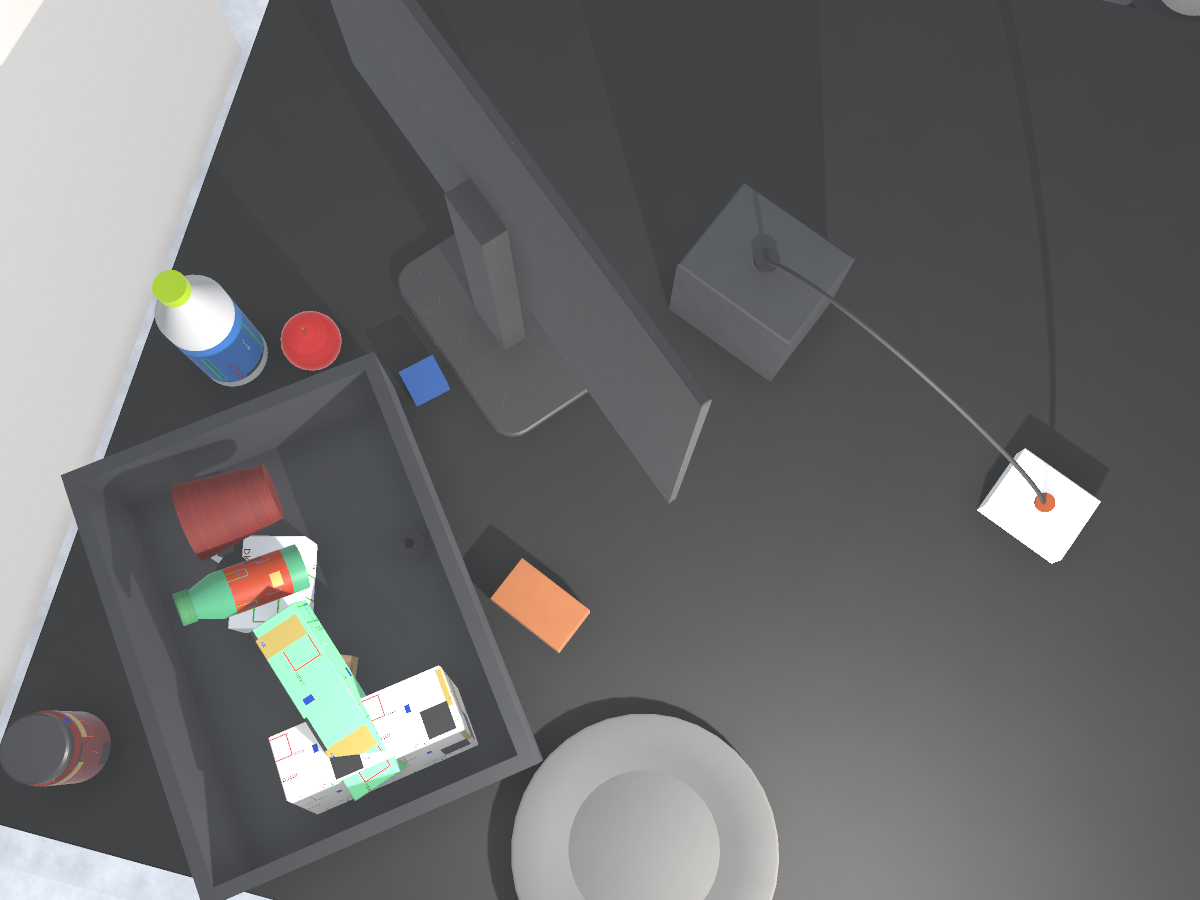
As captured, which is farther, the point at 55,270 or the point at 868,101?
the point at 55,270

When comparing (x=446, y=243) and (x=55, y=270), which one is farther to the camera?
(x=55, y=270)

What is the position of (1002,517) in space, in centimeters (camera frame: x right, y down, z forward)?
(39.3, 6.6, 116.2)

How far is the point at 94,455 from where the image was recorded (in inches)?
71.33

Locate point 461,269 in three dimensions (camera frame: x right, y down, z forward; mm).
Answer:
(-144, -187, 1236)

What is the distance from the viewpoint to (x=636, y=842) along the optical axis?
1.113 m

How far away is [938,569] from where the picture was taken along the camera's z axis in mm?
1178

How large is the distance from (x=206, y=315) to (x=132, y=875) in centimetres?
98.8

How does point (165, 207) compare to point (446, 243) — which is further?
point (165, 207)

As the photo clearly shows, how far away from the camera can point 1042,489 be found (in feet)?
3.829

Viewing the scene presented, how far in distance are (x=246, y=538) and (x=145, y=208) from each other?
34.05 inches

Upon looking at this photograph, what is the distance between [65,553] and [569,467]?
3.188 ft

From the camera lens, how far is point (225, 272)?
124.3 centimetres

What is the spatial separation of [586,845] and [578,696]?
0.137m

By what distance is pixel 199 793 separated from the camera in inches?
41.35

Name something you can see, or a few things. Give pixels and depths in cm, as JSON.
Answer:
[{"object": "bottle", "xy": [208, 327], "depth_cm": 107.7}]

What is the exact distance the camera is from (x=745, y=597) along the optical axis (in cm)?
117.0

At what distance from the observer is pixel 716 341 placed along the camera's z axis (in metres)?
1.224
